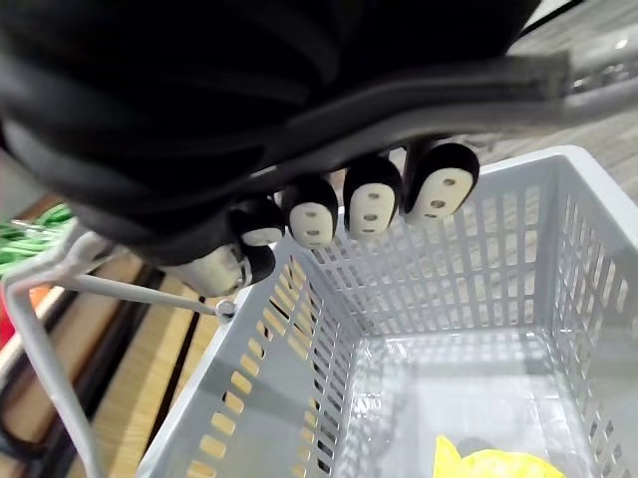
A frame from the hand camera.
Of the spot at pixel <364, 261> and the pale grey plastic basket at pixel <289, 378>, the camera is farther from the spot at pixel <364, 261>.
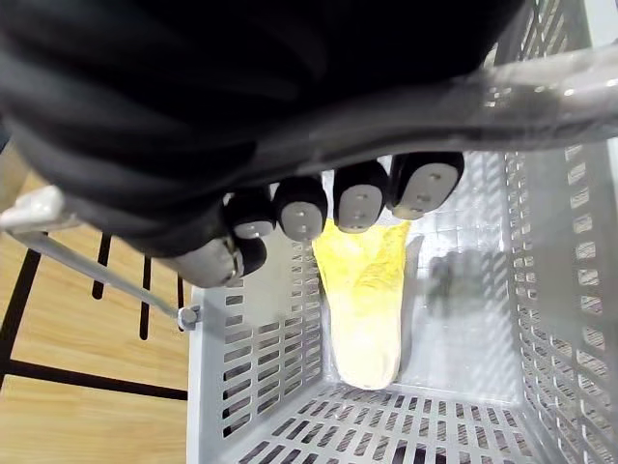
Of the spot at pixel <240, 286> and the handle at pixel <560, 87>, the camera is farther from the spot at pixel <240, 286>.
